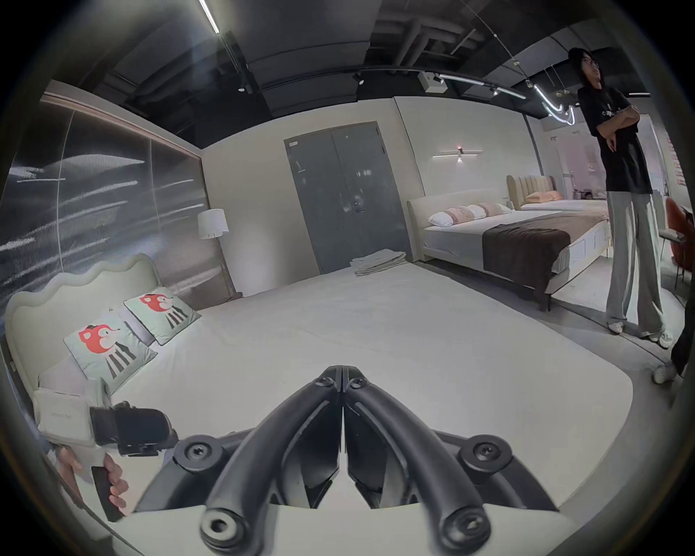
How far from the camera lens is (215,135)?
234.5 cm

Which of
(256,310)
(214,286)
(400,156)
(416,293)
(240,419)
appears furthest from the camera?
(400,156)

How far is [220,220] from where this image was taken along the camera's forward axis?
202.8cm

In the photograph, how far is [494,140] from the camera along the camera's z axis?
8.956 ft

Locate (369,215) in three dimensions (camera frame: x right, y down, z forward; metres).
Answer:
(0.326, -0.935, 2.921)

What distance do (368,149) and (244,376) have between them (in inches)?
125.49

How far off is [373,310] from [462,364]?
36.9cm

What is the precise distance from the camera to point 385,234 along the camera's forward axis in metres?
3.007

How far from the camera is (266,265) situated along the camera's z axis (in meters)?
2.893

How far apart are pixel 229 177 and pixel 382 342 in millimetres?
3261

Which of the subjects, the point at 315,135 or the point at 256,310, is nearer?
the point at 256,310

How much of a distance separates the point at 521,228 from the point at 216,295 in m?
3.309

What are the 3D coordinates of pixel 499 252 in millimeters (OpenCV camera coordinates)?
(1216, -213, 1347)

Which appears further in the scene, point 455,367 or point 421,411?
point 455,367

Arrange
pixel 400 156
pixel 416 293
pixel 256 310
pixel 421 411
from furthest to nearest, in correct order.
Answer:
pixel 400 156 > pixel 256 310 > pixel 416 293 > pixel 421 411

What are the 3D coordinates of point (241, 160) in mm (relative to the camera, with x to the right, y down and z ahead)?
(-1602, -1799, 2510)

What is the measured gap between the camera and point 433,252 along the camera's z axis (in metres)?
2.595

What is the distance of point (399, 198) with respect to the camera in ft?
9.521

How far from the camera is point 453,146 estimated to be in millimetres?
2732

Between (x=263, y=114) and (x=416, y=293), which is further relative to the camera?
(x=263, y=114)

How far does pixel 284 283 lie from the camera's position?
298.5 cm

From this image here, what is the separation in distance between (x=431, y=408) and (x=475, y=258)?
1.834m

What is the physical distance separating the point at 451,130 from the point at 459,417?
405.0 cm
